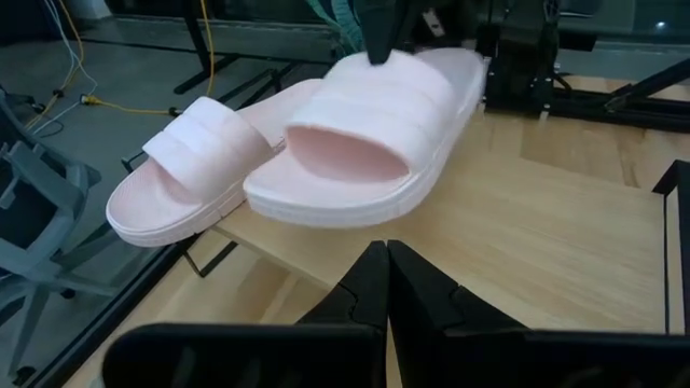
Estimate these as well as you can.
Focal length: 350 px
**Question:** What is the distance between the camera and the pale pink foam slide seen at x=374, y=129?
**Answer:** 7.9 inches

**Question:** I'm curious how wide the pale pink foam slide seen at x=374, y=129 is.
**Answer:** 3.8 inches

